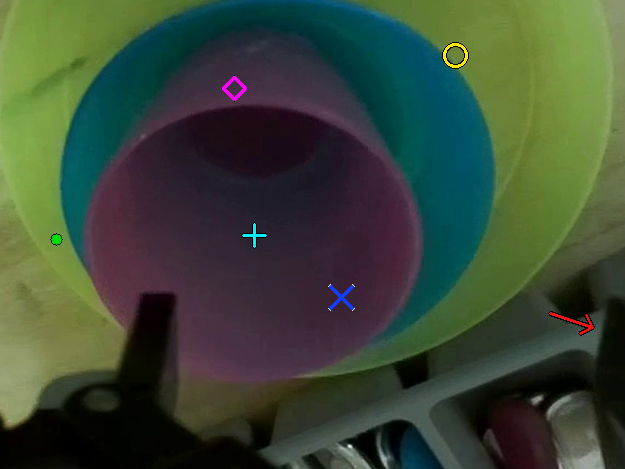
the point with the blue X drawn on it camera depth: 203 millimetres
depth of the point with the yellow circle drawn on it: 256 millimetres
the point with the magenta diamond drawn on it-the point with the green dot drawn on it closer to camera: The point with the magenta diamond drawn on it
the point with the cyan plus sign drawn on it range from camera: 233 millimetres
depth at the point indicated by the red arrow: 257 millimetres
